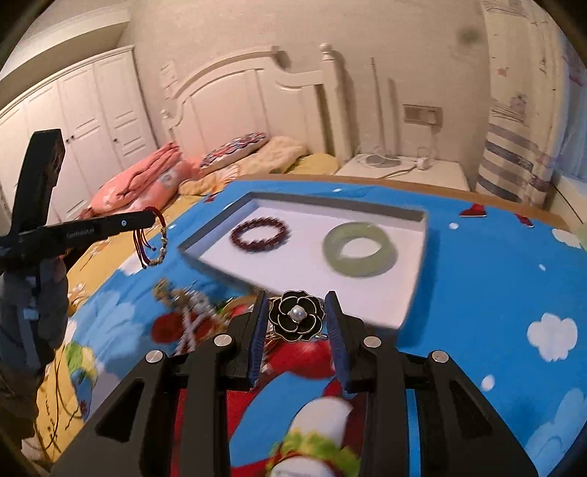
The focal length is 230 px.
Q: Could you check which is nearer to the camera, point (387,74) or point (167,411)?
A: It's point (167,411).
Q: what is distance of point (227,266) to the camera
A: Roughly 286 millimetres from the viewpoint.
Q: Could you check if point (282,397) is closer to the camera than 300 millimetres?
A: yes
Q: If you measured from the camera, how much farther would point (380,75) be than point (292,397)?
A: My estimate is 597 millimetres.
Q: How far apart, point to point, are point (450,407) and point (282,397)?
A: Somewhere around 142 millimetres.
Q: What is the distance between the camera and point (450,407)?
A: I'd estimate 38 millimetres.
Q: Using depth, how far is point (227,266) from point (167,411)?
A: It's about 246 millimetres.
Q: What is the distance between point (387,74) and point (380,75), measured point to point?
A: 30 millimetres or so.
